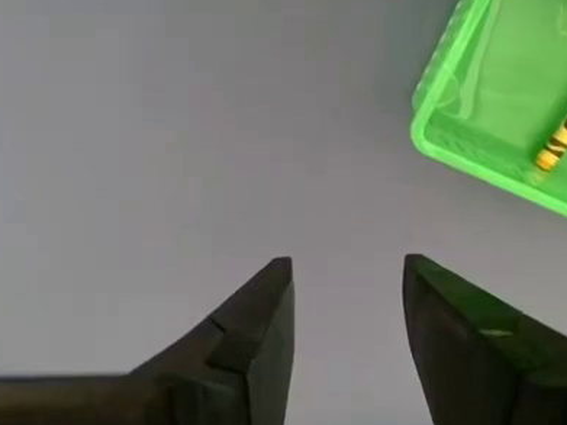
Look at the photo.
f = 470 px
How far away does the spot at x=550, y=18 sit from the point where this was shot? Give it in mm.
Its depth is about 196 millimeters.

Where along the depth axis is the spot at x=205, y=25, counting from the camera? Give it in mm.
About 197 millimeters from the camera.

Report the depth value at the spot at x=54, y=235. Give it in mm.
227 millimeters from the camera.

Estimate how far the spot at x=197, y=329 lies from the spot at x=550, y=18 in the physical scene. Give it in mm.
Close to 204 millimeters.

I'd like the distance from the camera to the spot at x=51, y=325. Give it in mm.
Estimated at 242 millimeters.

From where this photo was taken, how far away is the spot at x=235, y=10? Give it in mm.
That's 195 millimeters.

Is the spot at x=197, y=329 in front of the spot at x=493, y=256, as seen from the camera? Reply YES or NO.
YES

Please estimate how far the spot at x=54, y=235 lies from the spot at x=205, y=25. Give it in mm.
Close to 120 millimeters.

